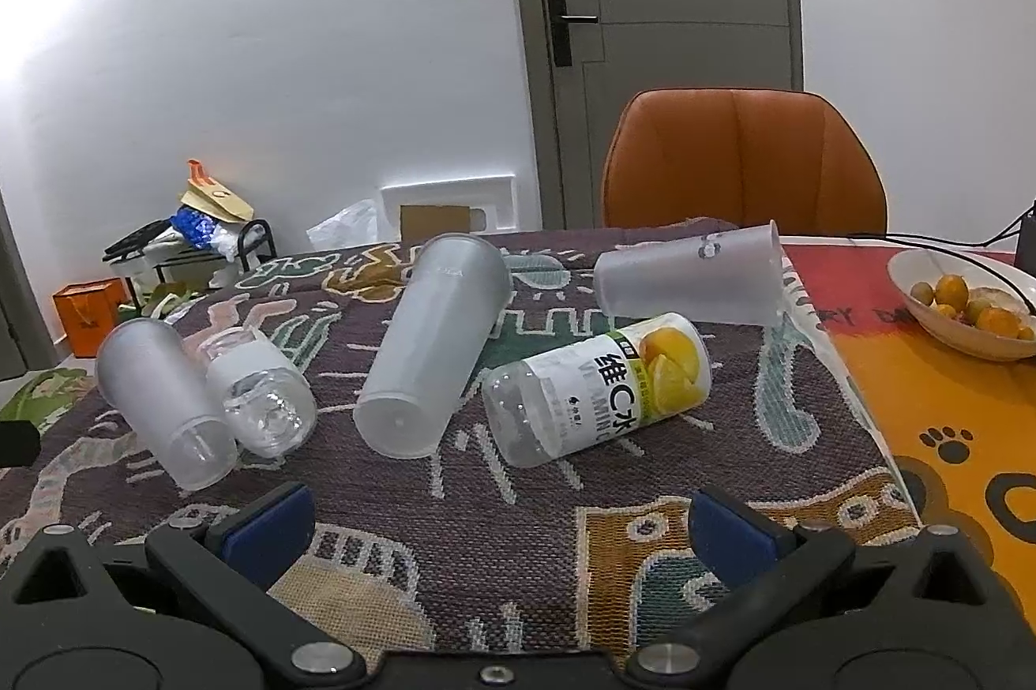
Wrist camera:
The yellow-labelled bottle at (x=599, y=399) — how long is it? In centimeters, please. A rough figure will do. Format: JSON Answer: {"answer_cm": 13}
Of the two, the orange chair at (x=741, y=166) and the white fruit bowl at (x=978, y=301), which is closest to the camera? Format: JSON Answer: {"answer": "white fruit bowl"}
Is the yellow-labelled bottle at (x=599, y=399) more than 3 cm in width? Format: JSON Answer: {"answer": true}
How far away from the viewer does the yellow-labelled bottle at (x=599, y=399) sit? In centimeters, please. A rough figure will do. Format: JSON Answer: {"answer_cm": 32}
Need depth of the orange mat at (x=986, y=459) from the camera. In centimeters, please. A rough figure will do. Format: JSON Answer: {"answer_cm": 29}
